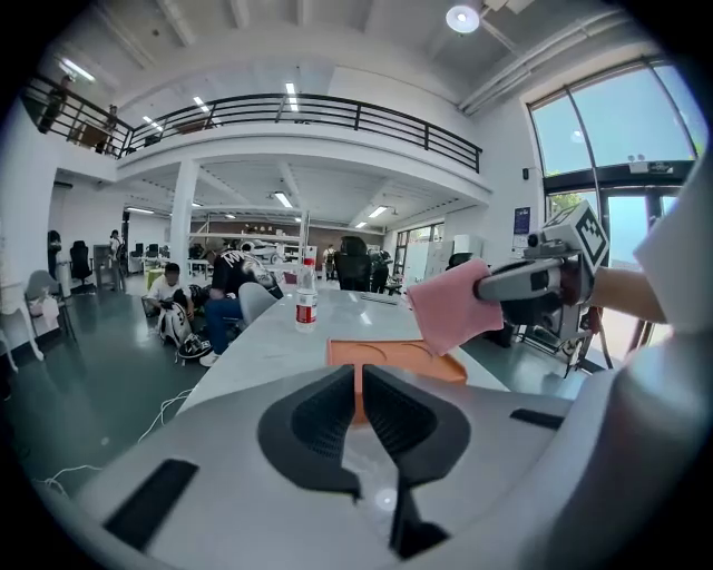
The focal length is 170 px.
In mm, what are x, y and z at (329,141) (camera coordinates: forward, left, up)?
(2023, 395, 2096)

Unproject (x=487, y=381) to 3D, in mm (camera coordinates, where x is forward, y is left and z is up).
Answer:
(318, -323, -240)

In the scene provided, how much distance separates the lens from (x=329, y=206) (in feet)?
15.313

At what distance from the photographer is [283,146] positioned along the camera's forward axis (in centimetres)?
192.2

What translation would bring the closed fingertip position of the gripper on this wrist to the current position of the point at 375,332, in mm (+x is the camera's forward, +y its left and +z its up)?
(459, -61, -114)

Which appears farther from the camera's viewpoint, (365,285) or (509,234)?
(509,234)

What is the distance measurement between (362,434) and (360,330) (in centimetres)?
38.2

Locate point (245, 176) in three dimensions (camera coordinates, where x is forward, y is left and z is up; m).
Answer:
(2.958, 2.446, 2.395)

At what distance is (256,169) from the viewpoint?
2738mm

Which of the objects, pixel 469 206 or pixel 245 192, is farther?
pixel 245 192

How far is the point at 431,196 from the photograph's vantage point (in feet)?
11.536

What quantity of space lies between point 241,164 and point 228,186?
1.359 metres

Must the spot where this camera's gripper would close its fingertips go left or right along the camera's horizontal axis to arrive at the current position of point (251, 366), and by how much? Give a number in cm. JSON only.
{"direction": "left", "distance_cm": 23.7}

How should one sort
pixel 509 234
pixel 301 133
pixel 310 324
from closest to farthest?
pixel 310 324 → pixel 301 133 → pixel 509 234

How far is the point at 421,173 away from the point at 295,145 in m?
1.998

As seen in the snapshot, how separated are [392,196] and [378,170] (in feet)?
5.208

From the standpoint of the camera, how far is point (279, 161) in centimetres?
230.1

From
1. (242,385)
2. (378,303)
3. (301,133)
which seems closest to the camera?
(242,385)

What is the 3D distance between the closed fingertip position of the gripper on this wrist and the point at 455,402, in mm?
67

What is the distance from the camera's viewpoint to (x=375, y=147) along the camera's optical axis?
212.2cm

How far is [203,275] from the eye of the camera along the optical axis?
8.561ft

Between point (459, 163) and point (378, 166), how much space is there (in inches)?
74.52

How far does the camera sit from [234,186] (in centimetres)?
338.8

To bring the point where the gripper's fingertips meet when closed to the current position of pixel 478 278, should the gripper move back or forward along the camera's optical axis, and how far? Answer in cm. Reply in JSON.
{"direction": "forward", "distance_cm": 6.3}

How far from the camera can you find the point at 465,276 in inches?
6.97

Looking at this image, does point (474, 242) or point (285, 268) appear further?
point (474, 242)

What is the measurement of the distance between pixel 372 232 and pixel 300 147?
137.15 inches
